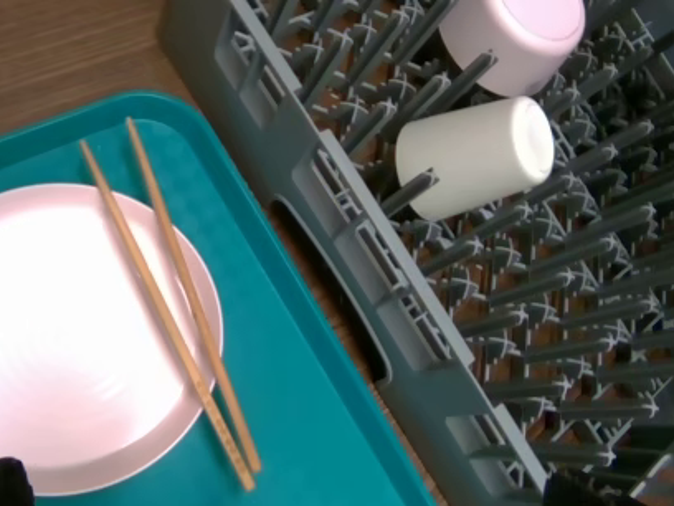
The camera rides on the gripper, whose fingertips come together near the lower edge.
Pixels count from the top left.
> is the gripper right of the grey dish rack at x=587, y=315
No
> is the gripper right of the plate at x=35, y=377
Yes
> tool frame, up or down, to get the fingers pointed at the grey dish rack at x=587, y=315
Down
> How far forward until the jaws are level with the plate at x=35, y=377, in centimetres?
19.8 centimetres
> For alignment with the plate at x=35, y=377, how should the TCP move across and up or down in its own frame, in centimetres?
15.3 centimetres to the left / 11.3 centimetres down
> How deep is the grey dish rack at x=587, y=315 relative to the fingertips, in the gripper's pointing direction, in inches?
12.3 inches
